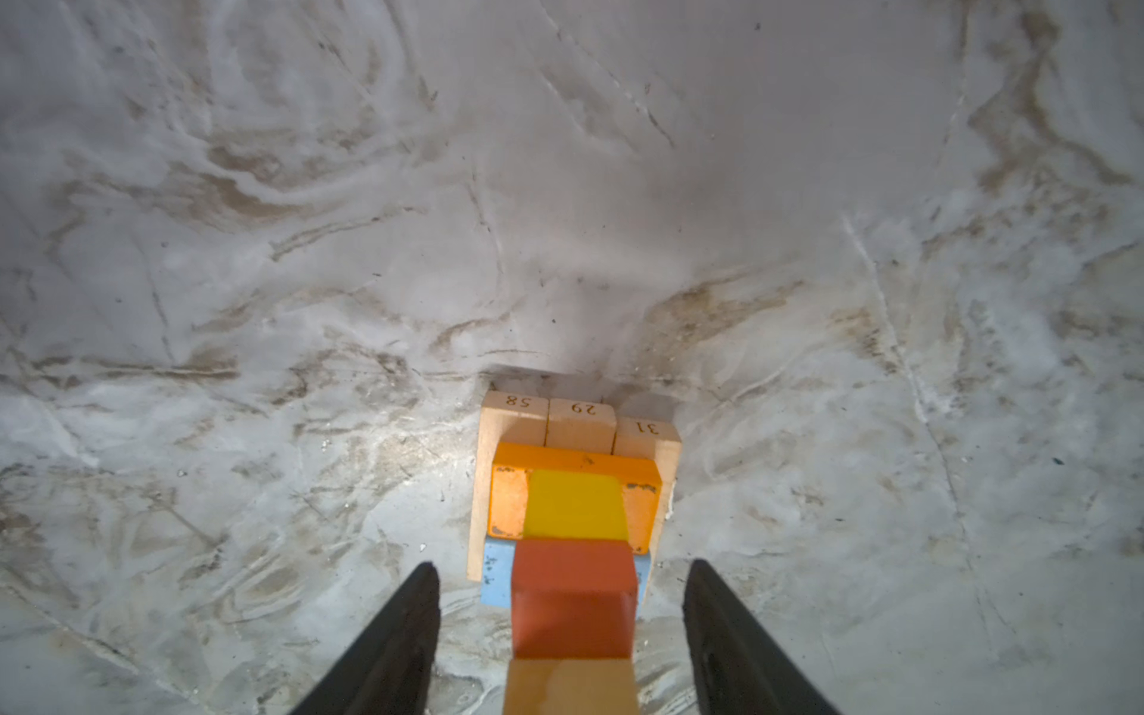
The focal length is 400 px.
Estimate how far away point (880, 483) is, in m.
0.168
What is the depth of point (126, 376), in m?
0.155
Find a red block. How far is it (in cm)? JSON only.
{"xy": [574, 577], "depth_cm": 9.4}
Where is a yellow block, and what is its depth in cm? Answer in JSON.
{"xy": [550, 686], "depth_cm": 9.1}
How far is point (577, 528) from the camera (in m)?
0.109
